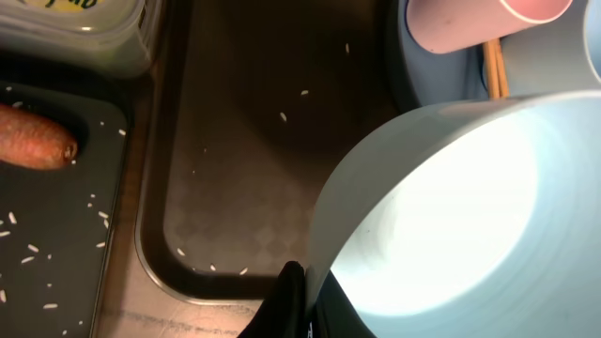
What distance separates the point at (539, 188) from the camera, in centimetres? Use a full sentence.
The range from the camera to the point at (539, 188) is 11.8 centimetres.

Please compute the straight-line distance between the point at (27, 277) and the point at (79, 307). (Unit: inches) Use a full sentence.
As the crow flies, the point at (27, 277) to the point at (79, 307) is 1.3 inches.

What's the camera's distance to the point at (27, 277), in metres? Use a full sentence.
The z-distance from the camera to the point at (27, 277) is 0.174 metres.

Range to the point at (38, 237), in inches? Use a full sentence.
In this image, the depth of the point at (38, 237) is roughly 6.9 inches.

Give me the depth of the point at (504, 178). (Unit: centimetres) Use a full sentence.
The depth of the point at (504, 178) is 11.6 centimetres.

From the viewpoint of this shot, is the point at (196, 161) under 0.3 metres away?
yes

